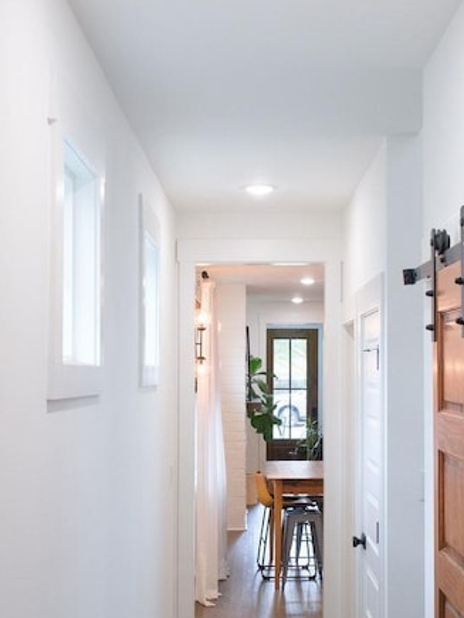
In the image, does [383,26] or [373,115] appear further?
[373,115]

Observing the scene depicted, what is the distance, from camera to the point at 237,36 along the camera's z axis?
257cm

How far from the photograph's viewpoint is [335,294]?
210 inches

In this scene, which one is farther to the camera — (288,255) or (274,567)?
(274,567)

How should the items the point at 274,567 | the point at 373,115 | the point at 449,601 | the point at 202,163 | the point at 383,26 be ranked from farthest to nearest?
the point at 274,567 → the point at 202,163 → the point at 373,115 → the point at 383,26 → the point at 449,601

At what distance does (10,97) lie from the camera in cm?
172

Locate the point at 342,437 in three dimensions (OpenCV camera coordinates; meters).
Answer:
(0.64, 0.75, 5.16)

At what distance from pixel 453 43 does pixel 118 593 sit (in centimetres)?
198

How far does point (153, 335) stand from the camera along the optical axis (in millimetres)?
4183

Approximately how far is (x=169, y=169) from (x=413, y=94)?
4.74ft

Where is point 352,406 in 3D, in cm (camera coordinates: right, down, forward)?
(68, 55, 505)

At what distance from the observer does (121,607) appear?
3017 mm

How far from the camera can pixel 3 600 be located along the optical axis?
1555 millimetres

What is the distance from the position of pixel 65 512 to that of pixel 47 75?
1.00m

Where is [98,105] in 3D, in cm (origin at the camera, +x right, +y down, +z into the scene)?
(-40, -60, 275)

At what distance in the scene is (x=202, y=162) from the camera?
4080mm

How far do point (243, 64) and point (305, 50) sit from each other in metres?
0.21

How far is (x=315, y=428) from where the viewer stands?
1110 cm

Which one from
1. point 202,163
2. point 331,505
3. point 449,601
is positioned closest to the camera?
point 449,601

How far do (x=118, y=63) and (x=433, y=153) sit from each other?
38.3 inches

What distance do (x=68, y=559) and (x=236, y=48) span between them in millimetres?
1499

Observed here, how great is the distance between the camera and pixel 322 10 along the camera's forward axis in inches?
94.4
